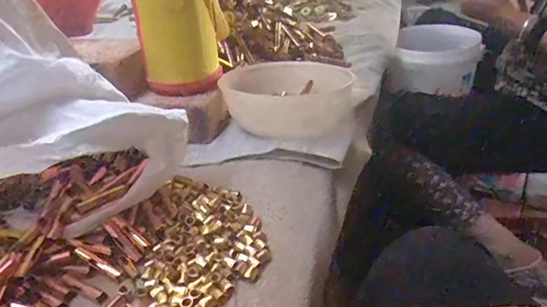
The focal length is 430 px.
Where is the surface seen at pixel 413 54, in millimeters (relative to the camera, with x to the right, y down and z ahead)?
(267, -189, 818)

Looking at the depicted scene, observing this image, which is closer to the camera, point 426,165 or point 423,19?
point 426,165

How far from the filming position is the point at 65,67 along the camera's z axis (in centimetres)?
39.7

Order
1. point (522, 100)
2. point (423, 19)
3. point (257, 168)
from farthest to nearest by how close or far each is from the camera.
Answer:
point (423, 19)
point (522, 100)
point (257, 168)

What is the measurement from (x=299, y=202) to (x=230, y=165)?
93 millimetres

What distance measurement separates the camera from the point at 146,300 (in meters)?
0.33

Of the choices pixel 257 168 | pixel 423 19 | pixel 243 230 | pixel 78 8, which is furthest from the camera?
pixel 423 19

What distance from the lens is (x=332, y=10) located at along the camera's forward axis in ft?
2.90

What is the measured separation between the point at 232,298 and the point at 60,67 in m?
0.26

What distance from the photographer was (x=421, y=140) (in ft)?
2.84

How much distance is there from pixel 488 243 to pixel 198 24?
28.11 inches

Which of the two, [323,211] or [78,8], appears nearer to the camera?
[323,211]

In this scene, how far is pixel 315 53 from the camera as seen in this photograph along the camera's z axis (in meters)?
0.69

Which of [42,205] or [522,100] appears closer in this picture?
[42,205]

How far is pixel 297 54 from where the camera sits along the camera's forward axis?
0.67 m

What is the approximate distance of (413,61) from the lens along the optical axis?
0.83 m

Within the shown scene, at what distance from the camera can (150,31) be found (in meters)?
0.47

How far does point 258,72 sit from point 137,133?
0.759ft

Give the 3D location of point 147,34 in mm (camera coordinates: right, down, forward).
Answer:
(-141, -133, 478)

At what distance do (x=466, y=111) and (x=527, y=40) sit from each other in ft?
0.51

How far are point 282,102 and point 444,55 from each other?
0.49m

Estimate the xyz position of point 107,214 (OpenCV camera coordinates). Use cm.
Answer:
(-14.7, 5.4, 37.9)

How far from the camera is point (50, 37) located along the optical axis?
423 mm
